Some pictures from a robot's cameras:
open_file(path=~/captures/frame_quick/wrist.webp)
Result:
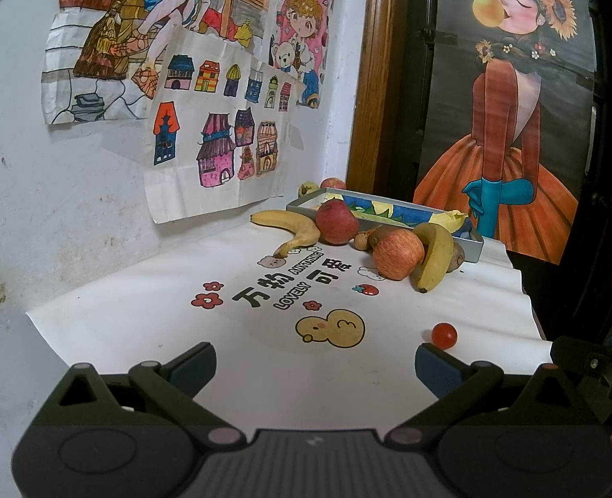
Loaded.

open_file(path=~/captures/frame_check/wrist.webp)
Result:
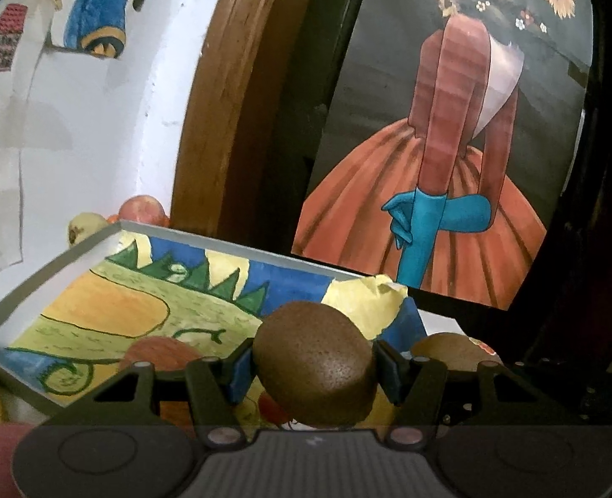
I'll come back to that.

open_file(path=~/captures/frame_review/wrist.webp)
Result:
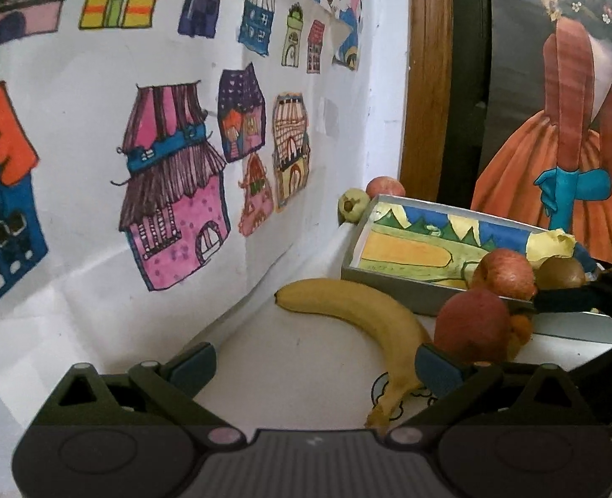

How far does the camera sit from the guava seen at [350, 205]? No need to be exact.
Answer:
454 mm
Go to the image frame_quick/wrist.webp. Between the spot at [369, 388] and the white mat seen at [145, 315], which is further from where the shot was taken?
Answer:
the white mat seen at [145, 315]
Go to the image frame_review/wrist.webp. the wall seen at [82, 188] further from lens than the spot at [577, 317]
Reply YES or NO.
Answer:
NO
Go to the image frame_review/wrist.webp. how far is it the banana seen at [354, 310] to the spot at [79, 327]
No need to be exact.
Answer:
201 mm
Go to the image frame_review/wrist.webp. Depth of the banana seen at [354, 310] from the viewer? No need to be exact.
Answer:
251 mm
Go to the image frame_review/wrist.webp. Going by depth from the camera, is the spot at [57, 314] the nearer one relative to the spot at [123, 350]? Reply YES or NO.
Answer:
YES
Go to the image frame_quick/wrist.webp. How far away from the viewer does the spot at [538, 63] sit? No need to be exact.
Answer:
671 mm
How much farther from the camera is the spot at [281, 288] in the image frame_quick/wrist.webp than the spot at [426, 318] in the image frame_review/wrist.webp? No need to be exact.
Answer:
73 mm
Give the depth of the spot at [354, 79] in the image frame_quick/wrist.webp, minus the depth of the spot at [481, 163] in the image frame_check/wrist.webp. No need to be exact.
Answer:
178 mm
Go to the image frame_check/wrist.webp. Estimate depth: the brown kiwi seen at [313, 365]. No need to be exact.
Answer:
115 mm
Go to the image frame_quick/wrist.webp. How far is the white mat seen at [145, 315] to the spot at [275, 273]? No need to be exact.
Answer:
165 mm
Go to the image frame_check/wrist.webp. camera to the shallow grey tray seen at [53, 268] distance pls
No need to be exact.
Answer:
220 mm
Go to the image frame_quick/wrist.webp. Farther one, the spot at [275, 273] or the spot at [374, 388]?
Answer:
the spot at [275, 273]
